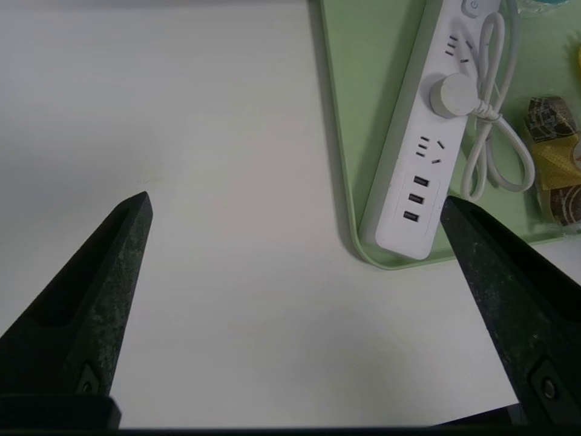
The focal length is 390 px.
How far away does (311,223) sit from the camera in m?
0.314

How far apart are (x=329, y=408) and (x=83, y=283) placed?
28.1 cm

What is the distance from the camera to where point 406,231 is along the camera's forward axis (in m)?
0.298

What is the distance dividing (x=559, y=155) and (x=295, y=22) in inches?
9.66

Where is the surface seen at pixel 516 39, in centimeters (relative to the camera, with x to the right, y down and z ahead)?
(18.3, -14.5, 32.6)

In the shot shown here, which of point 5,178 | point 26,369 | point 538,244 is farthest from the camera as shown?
point 538,244

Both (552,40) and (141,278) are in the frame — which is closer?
(141,278)

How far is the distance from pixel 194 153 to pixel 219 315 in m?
0.124

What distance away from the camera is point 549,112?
33.5 cm

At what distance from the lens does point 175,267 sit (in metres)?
0.287

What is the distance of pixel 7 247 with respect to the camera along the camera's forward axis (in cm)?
25.8

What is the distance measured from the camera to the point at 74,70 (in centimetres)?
27.3

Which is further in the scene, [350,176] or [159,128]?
[350,176]

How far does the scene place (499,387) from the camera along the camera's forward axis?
1.160 ft

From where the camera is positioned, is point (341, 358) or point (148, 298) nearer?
point (148, 298)

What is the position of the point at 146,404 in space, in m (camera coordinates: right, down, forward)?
(-0.106, 0.138, 0.279)

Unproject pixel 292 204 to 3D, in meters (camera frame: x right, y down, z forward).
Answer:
(0.001, -0.011, 0.310)

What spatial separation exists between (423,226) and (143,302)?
21.7 centimetres

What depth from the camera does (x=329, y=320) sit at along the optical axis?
1.034ft

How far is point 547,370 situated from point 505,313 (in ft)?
0.054

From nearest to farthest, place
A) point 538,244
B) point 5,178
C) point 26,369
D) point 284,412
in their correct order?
1. point 26,369
2. point 5,178
3. point 284,412
4. point 538,244

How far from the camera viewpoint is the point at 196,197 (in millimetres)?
292
